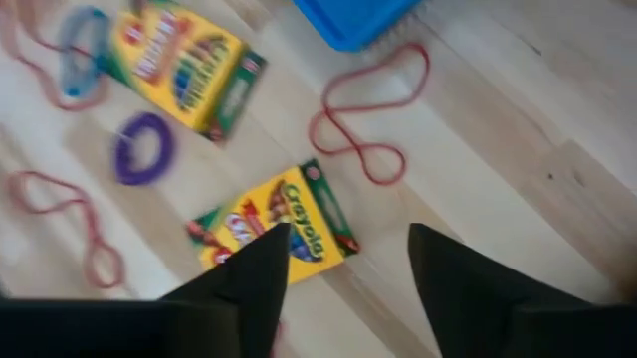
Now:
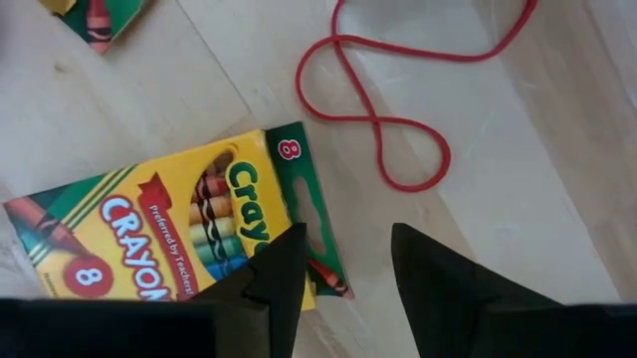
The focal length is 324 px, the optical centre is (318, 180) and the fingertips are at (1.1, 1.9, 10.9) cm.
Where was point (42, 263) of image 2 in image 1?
[201, 254]
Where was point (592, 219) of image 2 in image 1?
[517, 182]
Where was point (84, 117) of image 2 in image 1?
[213, 178]
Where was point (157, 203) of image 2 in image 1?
[252, 213]
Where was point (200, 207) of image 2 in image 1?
[272, 211]
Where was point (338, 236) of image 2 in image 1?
[348, 217]
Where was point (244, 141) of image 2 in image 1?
[289, 173]
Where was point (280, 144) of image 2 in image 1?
[308, 171]
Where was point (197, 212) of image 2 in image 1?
[271, 214]
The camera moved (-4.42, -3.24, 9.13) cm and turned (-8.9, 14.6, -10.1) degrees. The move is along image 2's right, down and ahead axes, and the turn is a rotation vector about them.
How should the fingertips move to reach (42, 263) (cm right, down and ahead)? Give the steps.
Same point in image 1: (201, 254)
Lens distortion: small
Corrected for the turn = (201, 254) rotated by (8.9, -14.6, 10.1) degrees = (91, 177)
Parallax in y = 177 − 263 = -86 px
Pixels from centre = 177 − 180 = -3 px
Depth = (focal length × move down − pixels from centre × move ahead) / parallax = (324 × (-3.24) − (-3) × 9.13) / (-86) = (-1049.76 − (-27.39)) / (-86) = -1022.37 / (-86) = 11.9 cm
Right of the camera ≈ -10.3 cm
Down from the camera ≈ 3.1 cm
From the fingertips = (right, down, depth) − fingertips = (-10.3, 3.1, 11.9) − (1.1, 1.9, 10.9) = (-11.4, 1.2, 1.0) cm
If I closed now, would that point be between the fingertips? no
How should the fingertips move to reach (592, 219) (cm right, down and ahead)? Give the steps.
Same point in image 1: (517, 182)
Lens distortion: small
Corrected for the turn = (517, 182) rotated by (8.9, -14.6, 10.1) degrees = (419, 158)
Parallax in x = 419 − 592 = -173 px
Pixels from centre = 419 − 318 = 101 px
Depth = (focal length × move right − pixels from centre × move ahead) / parallax = (324 × (-4.42) − 101 × 9.13) / (-173) = (-1432.08 − 922.13) / (-173) = -2354.21 / (-173) = 13.6 cm
Right of the camera ≈ 11.7 cm
Down from the camera ≈ 1.6 cm
From the fingertips = (right, down, depth) − fingertips = (11.7, 1.6, 13.6) − (1.1, 1.9, 10.9) = (10.6, -0.3, 2.7) cm
If I closed now, would that point be between the fingertips? no
